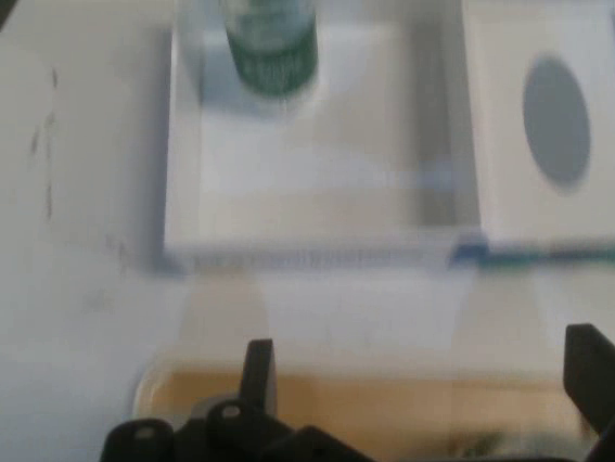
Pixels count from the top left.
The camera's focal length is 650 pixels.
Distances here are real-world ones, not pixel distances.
[INFO] distance pixel <190, 56> to pixel <568, 55>: 0.264 meters
[INFO] depth of pixel <191, 246>: 0.397 meters
[INFO] depth to pixel <287, 213>: 0.480 meters
